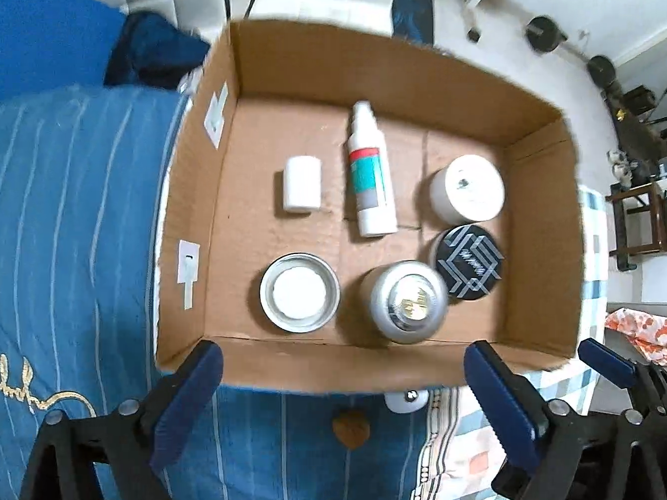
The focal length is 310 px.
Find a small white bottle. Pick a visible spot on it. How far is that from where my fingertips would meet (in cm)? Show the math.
Where the fingertips would meet: pixel (340, 333), depth ~ 13.1 cm
Small white bottle: pixel (371, 181), depth ~ 26.8 cm
Ahead = object depth - fingertip depth = 26.8 - 13.1 = 13.7 cm
Right of the fingertips ~ 2.7 cm
Down from the fingertips ~ -9.9 cm
Total distance = sqrt(ahead**2 + right**2 + down**2) = sqrt(13.7**2 + 2.7**2 + (-9.9)**2) = 17.1 cm
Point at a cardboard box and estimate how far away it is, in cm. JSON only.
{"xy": [294, 80], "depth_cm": 25.0}
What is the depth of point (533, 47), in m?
1.339
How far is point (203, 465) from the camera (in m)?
0.235
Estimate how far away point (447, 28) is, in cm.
120.0
